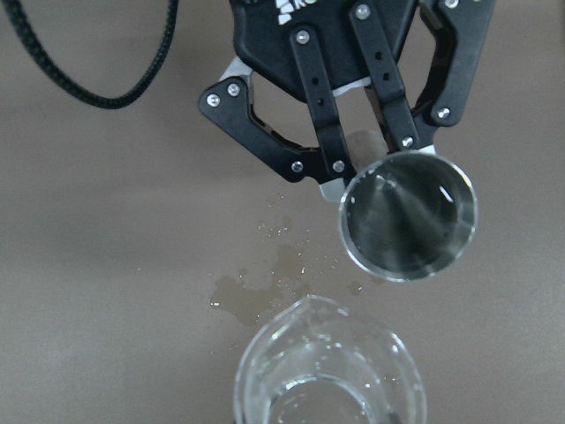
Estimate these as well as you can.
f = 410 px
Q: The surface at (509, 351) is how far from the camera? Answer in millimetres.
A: 340 mm
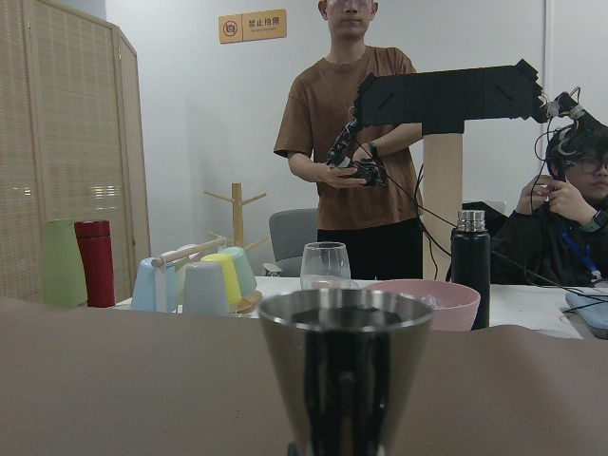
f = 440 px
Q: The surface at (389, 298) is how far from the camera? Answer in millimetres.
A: 274 mm
